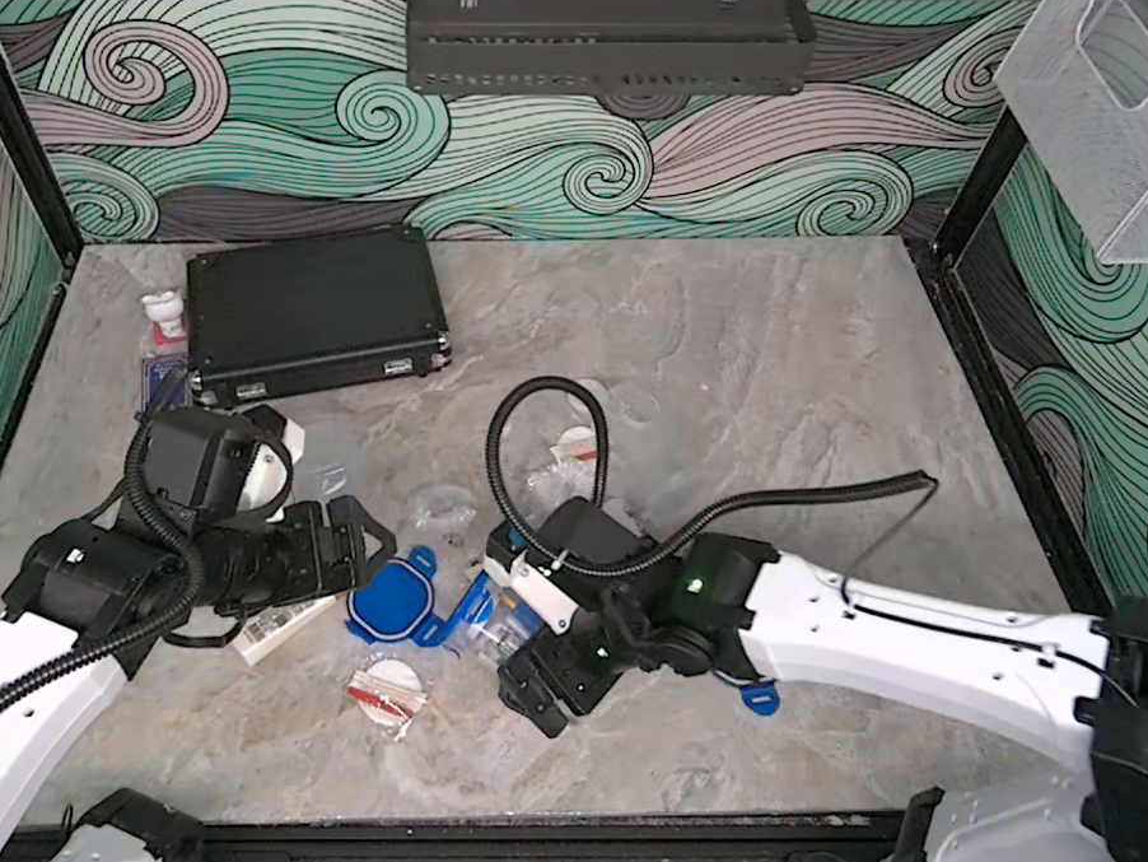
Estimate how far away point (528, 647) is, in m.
0.708
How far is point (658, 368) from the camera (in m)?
1.107
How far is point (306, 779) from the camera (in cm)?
81.3
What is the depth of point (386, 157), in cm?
117.1
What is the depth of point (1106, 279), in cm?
98.8
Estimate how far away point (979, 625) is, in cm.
48.3
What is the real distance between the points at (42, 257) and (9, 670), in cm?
85.7
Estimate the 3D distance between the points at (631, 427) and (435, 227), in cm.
39.4
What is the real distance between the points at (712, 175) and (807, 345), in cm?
25.1
